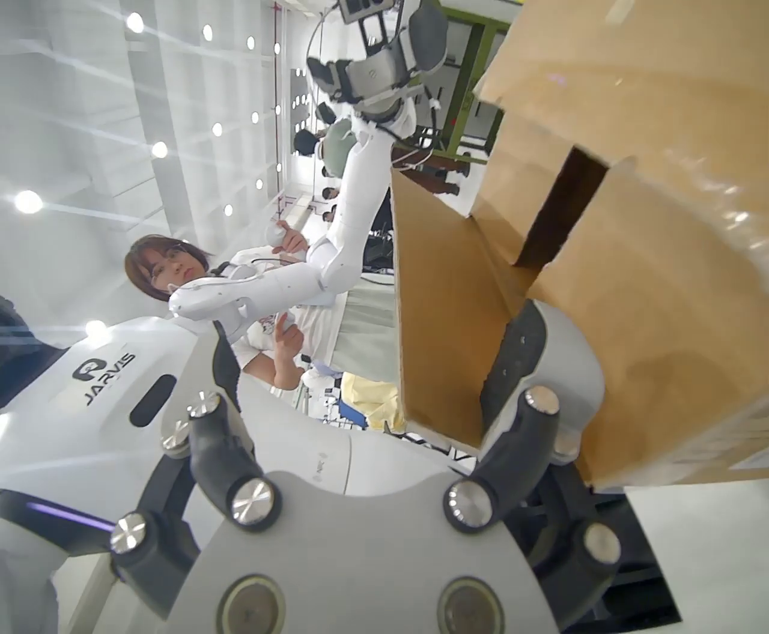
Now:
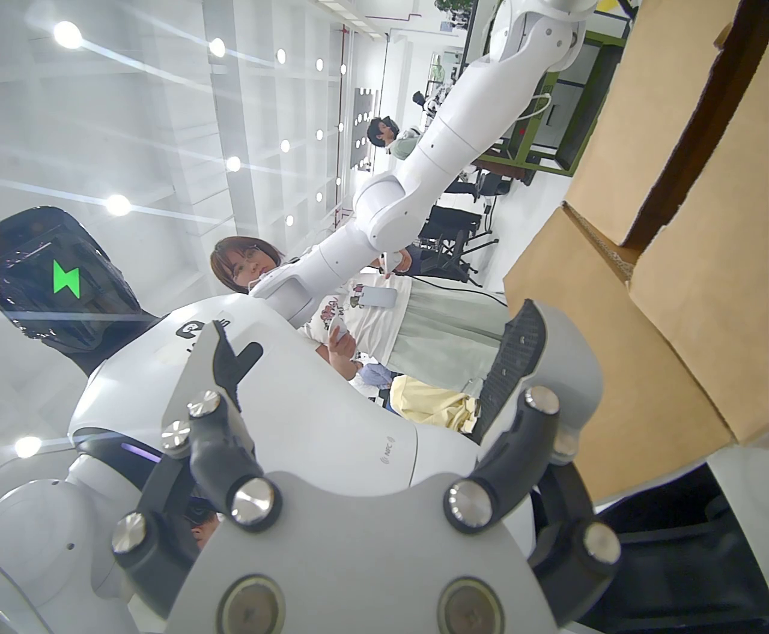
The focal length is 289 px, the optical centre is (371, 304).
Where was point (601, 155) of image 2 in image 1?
[500, 174]
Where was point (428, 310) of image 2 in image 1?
[367, 306]
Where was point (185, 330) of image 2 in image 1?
[83, 371]
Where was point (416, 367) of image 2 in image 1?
[357, 364]
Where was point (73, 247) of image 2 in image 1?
out of view
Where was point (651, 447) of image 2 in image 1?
hidden
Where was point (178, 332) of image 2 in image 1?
[75, 374]
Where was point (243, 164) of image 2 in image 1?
[170, 150]
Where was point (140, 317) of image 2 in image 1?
[39, 351]
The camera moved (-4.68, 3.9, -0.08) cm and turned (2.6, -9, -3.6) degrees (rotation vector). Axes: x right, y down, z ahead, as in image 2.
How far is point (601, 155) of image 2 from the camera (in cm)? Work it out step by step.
Match in image 1: (500, 174)
Lens distortion: too large to triangulate
Estimated depth: about 26.7 cm
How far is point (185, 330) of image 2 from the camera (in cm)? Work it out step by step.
Match in image 1: (83, 371)
Lens distortion: too large to triangulate
Estimated depth: about 35.9 cm
